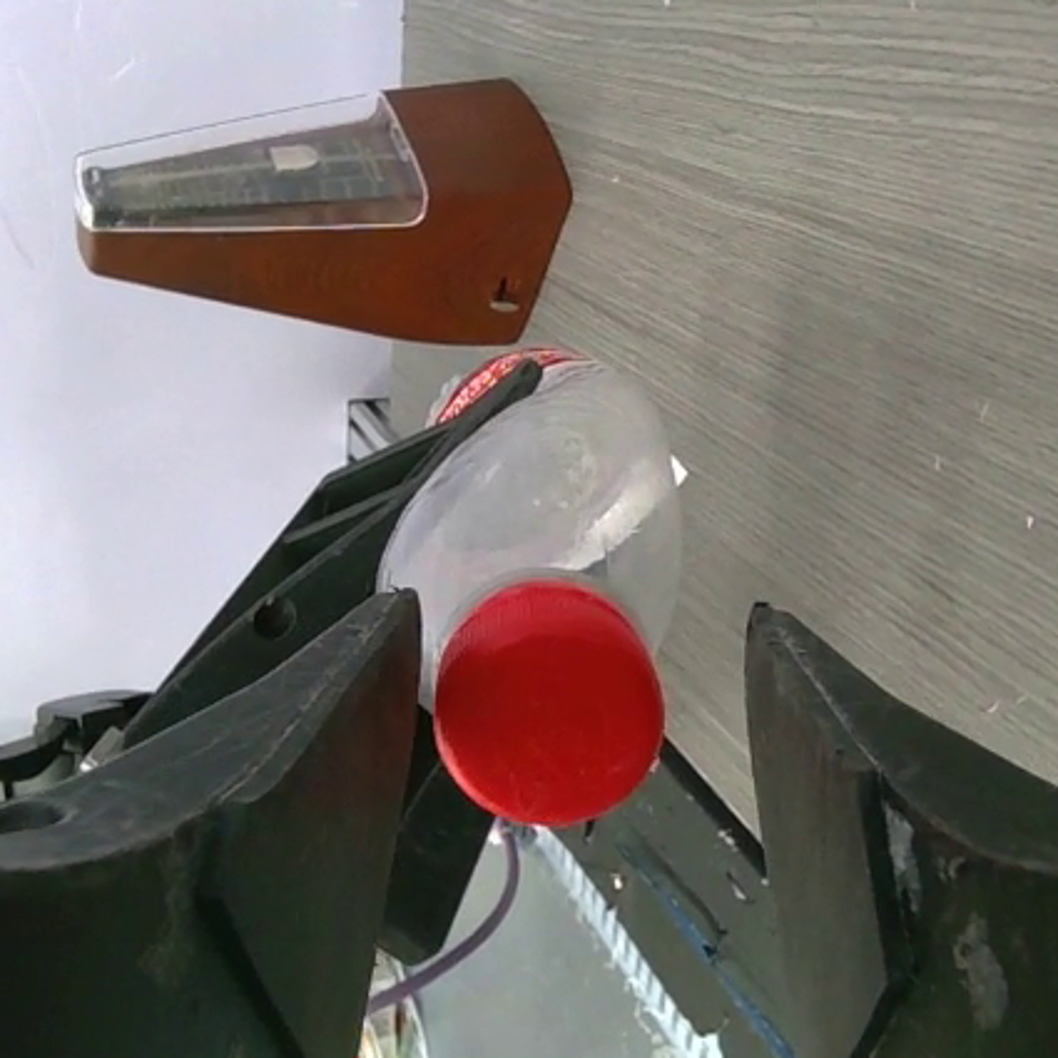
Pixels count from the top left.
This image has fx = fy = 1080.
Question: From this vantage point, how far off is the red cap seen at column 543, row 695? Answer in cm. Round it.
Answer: It's 14 cm away.

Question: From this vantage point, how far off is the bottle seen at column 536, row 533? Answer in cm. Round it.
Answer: It's 19 cm away.

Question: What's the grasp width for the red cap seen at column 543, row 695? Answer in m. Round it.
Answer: The red cap seen at column 543, row 695: about 0.03 m.

